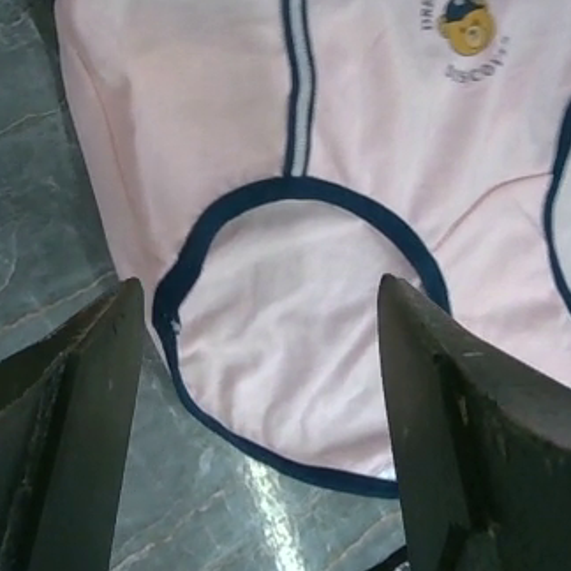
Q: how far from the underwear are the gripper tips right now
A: approx. 11.4 centimeters
